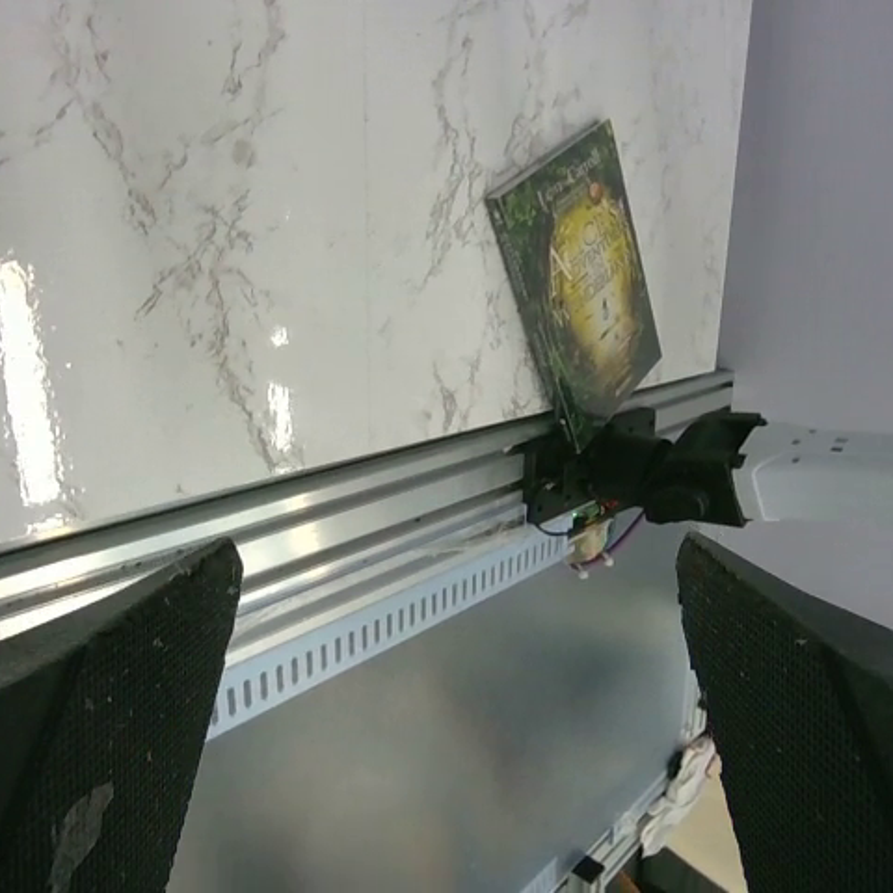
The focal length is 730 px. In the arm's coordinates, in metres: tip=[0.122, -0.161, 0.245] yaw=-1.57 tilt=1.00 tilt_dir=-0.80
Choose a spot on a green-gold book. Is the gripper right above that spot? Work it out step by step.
Green-gold book: at (560, 218)
Going straight down, the gripper lands at: (36, 397)
Error right in the image ≈ 0.357 m
Error up in the image ≈ 0.082 m
Image right, in the arm's axes = (cos(yaw), sin(yaw)) = (cos(-1.57), sin(-1.57)) = (0.001, -1.000)
Image up, in the arm's axes = (-sin(yaw), cos(yaw)) = (1.000, 0.001)
Move = error right × image right + error up × image up = 0.357 × (0.001, -1.000) + 0.082 × (1.000, 0.001) = (0.082, -0.357) m
New position = tip + move = (0.122, -0.161) + (0.082, -0.357) = (0.204, -0.518) m
Distance to move = √(0.082² + (-0.357)²) = 0.366 m
Lined up (within 0.02 m)? 0.366 ≥ 0.02, so no
